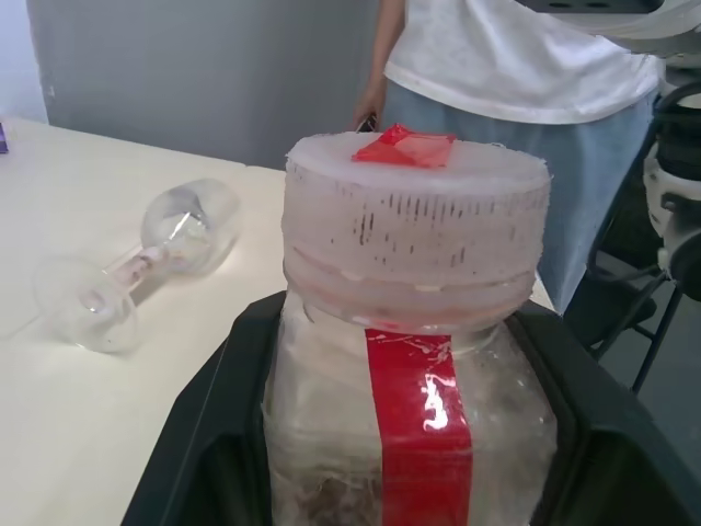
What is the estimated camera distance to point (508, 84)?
58.5 cm

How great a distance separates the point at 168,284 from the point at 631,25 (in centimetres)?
34.0

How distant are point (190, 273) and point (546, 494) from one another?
346 millimetres

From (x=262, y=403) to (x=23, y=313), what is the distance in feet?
1.047

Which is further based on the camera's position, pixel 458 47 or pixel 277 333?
pixel 458 47

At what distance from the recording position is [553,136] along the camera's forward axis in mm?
620

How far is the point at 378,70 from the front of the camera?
0.684 metres

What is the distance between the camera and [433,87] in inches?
24.50

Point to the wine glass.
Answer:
(154, 252)

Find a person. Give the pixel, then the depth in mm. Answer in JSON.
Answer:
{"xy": [515, 66], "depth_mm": 575}

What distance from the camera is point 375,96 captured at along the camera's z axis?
698 mm

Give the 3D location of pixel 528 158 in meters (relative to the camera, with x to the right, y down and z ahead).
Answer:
(0.028, -0.017, 0.068)

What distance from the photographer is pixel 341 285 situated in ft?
0.204

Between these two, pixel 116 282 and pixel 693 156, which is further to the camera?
pixel 116 282

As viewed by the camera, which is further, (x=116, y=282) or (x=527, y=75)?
(x=527, y=75)

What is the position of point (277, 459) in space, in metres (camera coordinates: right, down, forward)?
(-0.010, 0.028, 0.061)

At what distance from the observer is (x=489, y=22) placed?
22.20 inches

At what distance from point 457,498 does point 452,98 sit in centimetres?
63.1

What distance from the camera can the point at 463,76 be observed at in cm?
60.3
